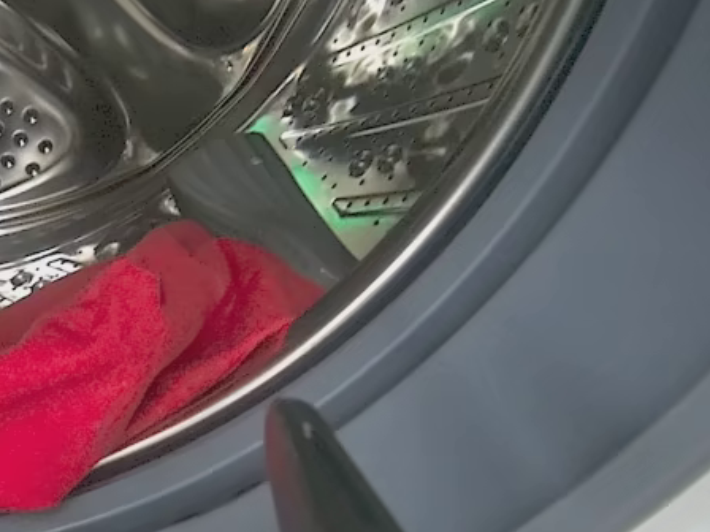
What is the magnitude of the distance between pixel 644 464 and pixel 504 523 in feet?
0.093

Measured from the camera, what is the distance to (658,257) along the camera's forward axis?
0.187m

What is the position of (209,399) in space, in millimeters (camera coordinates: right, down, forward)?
(-37, 36, 204)

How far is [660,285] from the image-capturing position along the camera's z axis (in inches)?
7.24

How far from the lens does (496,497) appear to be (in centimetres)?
17.8

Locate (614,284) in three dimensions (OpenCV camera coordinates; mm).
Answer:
(54, 5, 191)

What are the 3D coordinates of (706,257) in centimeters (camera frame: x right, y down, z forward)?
(6.7, -0.1, 17.9)

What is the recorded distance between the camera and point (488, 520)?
175mm

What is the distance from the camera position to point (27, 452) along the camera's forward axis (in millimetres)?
180

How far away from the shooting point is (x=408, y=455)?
0.190m

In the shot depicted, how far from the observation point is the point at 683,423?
6.63 inches

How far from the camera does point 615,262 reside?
192 millimetres

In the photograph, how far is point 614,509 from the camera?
16.7 cm

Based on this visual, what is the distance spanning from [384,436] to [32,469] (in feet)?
0.288
